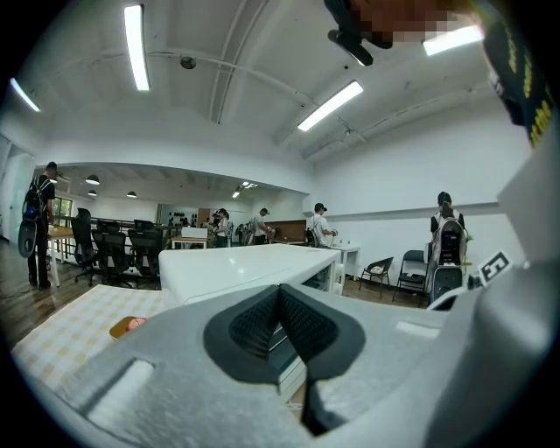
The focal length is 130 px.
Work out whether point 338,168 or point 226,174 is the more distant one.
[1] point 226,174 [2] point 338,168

[2]

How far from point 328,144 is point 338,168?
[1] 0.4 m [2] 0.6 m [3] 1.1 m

[2]

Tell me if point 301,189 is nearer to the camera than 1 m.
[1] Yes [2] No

[2]

